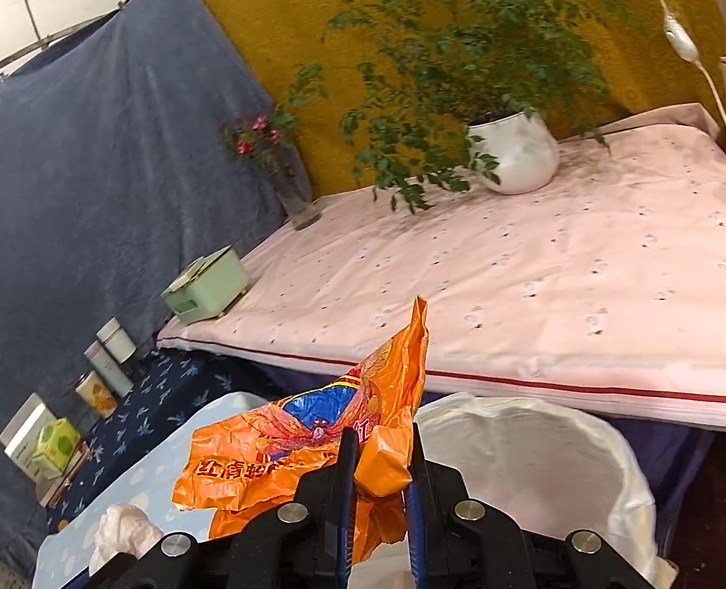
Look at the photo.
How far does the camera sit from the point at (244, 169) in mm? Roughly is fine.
Roughly 1247 mm from the viewpoint.
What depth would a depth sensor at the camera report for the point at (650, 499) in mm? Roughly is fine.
156 mm or so.
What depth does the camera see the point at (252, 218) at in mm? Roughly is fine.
I'd estimate 1302 mm.
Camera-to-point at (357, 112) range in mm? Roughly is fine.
It's 589 mm away.
